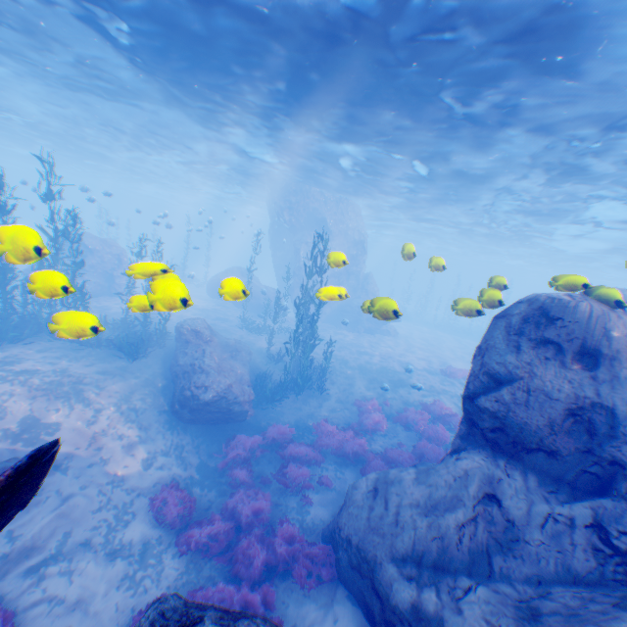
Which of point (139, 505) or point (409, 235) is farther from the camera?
point (409, 235)

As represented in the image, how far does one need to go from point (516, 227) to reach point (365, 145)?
2041cm

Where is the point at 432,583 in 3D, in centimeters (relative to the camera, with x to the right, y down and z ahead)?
(220, 498, 579)

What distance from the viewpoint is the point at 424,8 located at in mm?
7816

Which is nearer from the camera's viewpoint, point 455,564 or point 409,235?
point 455,564

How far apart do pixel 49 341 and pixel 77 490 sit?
29.8 feet

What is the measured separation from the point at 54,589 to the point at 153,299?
7.10 metres

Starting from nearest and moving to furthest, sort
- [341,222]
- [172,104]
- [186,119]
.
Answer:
[172,104]
[186,119]
[341,222]

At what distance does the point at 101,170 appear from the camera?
155 ft

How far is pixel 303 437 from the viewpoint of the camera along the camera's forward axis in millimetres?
13773

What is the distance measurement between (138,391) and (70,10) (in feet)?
45.1

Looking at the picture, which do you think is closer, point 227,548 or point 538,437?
point 538,437

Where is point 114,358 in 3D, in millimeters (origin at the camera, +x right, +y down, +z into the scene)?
(-9171, 2051, 14422)

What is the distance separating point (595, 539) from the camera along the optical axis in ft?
17.4

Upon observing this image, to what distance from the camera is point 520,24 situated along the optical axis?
25.4ft

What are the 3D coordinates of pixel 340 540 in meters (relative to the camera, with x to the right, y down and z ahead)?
(0.67, 5.67, 7.84)

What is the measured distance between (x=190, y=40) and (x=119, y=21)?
2.40 meters

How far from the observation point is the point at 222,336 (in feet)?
58.1

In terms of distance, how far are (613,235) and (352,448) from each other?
93.5ft

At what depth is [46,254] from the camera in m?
4.99

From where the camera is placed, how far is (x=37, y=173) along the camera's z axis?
239 ft

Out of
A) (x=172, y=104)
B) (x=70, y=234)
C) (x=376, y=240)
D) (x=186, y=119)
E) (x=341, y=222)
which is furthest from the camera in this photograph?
(x=376, y=240)

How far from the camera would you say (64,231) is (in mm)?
14031
